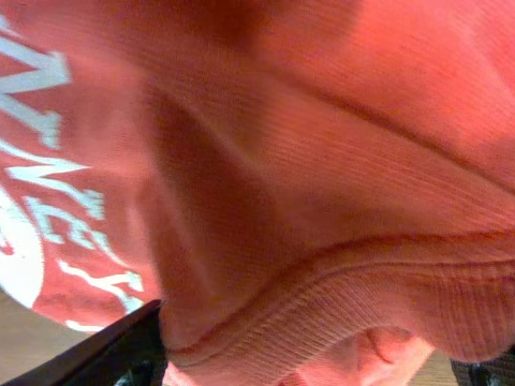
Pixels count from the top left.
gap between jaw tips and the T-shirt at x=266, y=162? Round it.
The gap is 5 centimetres.
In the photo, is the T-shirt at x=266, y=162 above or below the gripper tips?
In the photo, the T-shirt at x=266, y=162 is above the gripper tips.
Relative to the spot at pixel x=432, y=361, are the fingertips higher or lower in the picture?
The fingertips are higher in the picture.
